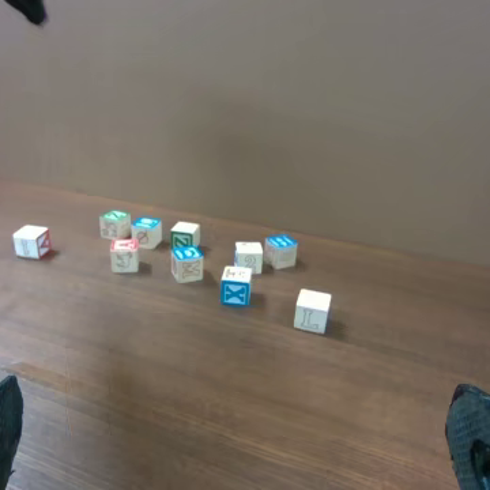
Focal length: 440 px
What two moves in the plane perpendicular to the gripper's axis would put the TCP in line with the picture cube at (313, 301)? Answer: 7.4 centimetres to the right, 15.8 centimetres down
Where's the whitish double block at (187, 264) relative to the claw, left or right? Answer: Left
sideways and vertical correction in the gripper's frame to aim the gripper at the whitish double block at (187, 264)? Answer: 5.6 centimetres to the left, 15.5 centimetres down
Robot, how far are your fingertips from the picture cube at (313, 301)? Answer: 34.3 centimetres
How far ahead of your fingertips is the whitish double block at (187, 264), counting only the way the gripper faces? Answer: 36.7 centimetres
